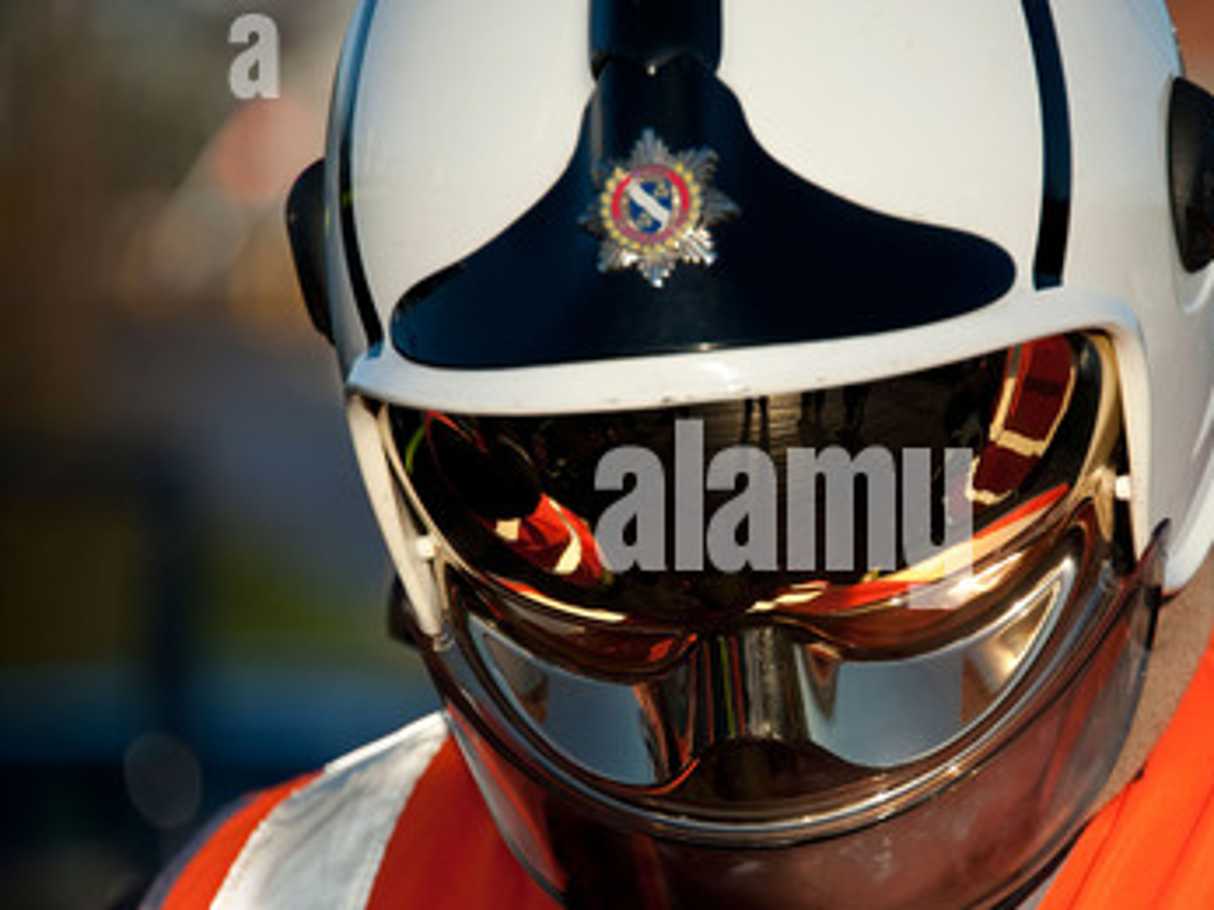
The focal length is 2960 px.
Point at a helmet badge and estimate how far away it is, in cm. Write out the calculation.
Location: (659, 211)
Edge pixels: (603, 271), (711, 152)
Span in the image = sqrt((711 - 603)^2 + (271 - 152)^2) = 161 px
Real span: about 5.0 cm
Distance from the camera = focal length * real span / span in the image = 2960 * 5.0 / 161 = 91.9 cm
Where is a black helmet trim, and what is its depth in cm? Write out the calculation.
Location: (711, 278)
Edge pixels: (397, 306), (991, 243)
Span in the image = sqrt((991 - 397)^2 + (306 - 243)^2) = 597 px
Real span: about 18.4 cm
Distance from the camera = focal length * real span / span in the image = 2960 * 18.4 / 597 = 91.2 cm
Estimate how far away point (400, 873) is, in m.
1.091
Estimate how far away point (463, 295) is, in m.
0.938
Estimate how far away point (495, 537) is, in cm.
99.0
